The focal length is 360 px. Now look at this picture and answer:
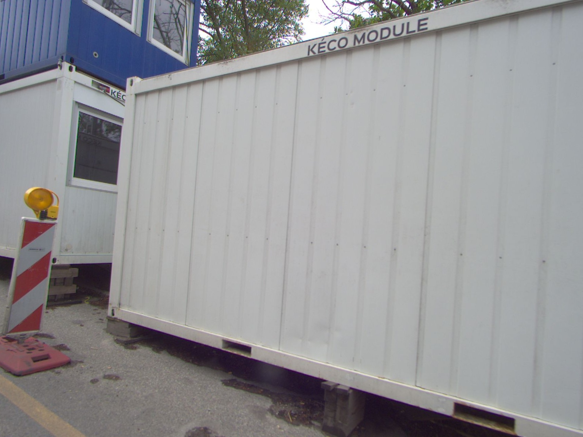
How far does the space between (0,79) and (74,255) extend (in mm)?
3480

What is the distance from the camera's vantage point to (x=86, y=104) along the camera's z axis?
5.56 m

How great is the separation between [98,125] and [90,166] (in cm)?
117

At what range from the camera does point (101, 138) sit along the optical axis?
28.3 ft

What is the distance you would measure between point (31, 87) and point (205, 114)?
3.81 m

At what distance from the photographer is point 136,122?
4.34m

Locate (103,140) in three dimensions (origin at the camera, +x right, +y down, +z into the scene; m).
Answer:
(-4.37, -1.73, 8.48)

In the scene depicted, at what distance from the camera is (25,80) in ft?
18.8

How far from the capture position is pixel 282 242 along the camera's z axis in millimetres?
3181

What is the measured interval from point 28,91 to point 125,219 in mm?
3188

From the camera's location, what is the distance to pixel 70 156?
211 inches

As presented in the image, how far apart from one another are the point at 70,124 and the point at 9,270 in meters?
3.68

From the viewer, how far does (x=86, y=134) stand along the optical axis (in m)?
8.85

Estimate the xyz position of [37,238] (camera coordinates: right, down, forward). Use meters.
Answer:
(-2.35, 0.18, 3.36)

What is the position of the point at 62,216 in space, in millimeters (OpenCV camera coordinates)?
(-3274, -18, 5196)

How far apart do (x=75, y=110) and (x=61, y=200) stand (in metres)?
1.31

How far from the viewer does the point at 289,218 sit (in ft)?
10.4

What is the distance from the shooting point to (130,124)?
4367 mm
